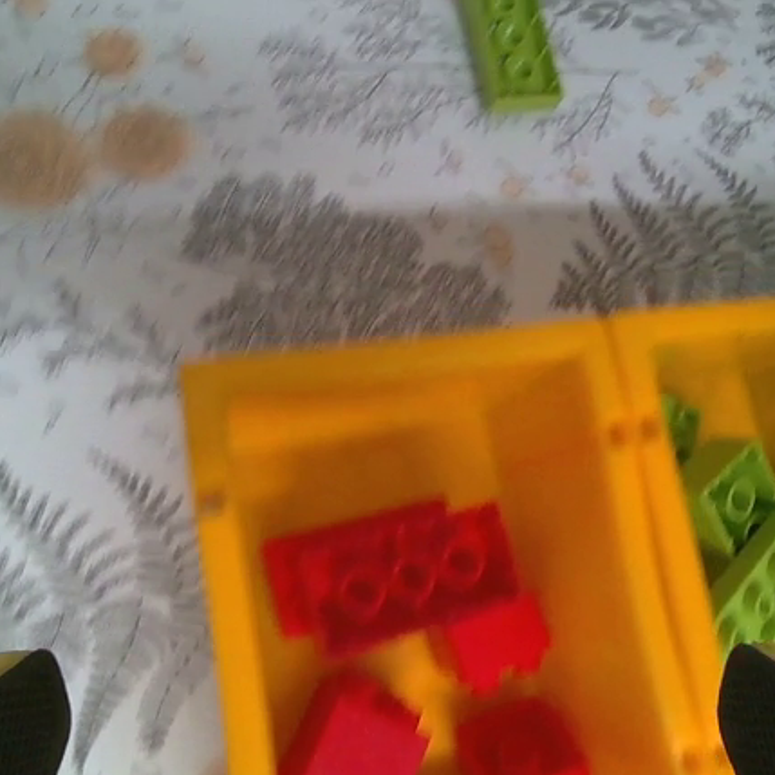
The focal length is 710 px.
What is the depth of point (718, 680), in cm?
18.7
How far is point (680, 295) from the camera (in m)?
0.302
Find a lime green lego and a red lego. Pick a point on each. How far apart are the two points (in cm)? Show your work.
Lime green lego: pixel (506, 29), depth ≈ 29.3 cm
Red lego: pixel (522, 765), depth ≈ 22.0 cm
Difference in the image plane ≈ 27.3 cm
Depth difference = 29.3 - 22.0 = 7.3 cm
Total distance = √(difference in the image plane² + depth difference²) = √(27.3² + 7.3²) = 28.3 cm
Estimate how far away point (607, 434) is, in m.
0.194
